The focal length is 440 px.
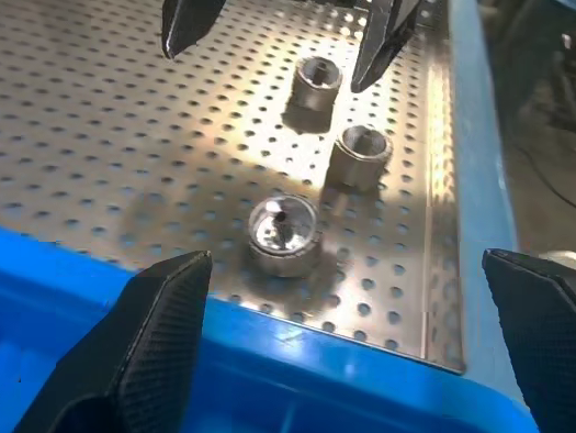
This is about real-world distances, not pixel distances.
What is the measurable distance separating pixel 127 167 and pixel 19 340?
117 mm

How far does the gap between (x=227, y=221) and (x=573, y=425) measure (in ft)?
0.61

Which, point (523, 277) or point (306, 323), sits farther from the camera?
point (306, 323)

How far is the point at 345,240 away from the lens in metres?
0.24

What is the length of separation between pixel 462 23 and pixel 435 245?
326 millimetres

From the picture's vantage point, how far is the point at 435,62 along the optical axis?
0.39m

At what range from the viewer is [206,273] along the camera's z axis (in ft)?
0.34

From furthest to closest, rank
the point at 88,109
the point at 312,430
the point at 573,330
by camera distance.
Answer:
the point at 88,109
the point at 312,430
the point at 573,330

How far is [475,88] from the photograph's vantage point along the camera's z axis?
36.7cm

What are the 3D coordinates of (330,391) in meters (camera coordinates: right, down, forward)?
(0.013, 0.053, 0.128)

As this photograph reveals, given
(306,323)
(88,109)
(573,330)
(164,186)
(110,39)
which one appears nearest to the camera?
(573,330)

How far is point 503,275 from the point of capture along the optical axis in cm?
9.2

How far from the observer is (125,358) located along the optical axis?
6.3 cm

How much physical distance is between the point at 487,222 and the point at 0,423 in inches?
9.98

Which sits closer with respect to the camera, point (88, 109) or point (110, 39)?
point (88, 109)

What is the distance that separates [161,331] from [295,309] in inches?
5.31

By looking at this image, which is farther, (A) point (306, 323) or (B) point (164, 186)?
(B) point (164, 186)

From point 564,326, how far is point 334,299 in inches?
5.64

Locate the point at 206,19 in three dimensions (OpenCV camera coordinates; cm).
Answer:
(-3.8, -9.3, 20.6)

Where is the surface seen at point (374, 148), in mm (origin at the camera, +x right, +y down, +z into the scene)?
(53, -41, 264)

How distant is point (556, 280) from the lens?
0.08 m

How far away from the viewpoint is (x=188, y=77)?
0.33 meters

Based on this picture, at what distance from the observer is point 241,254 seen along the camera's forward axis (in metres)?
0.22
